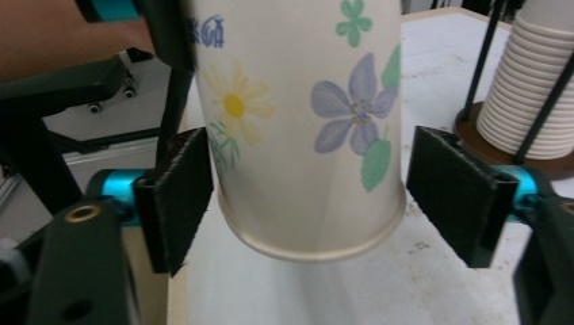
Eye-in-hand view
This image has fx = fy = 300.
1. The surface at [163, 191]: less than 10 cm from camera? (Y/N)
Y
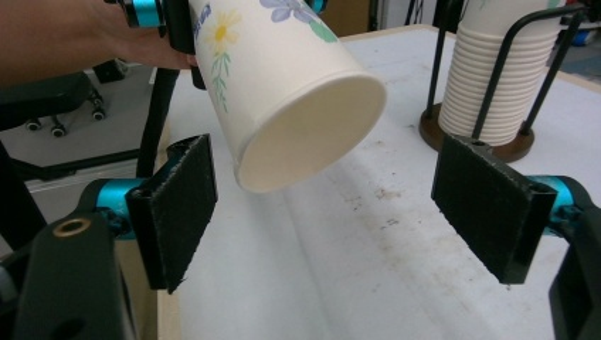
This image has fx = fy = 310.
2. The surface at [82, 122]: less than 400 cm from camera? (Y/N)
Y
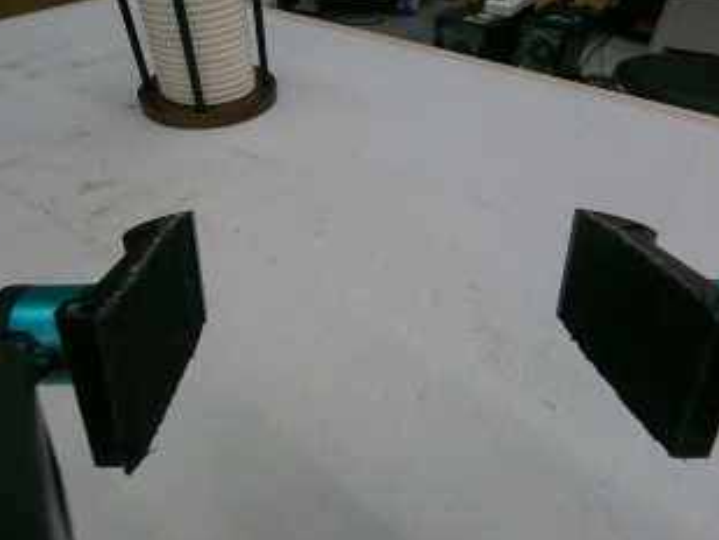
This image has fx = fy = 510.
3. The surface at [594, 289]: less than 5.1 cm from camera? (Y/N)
N
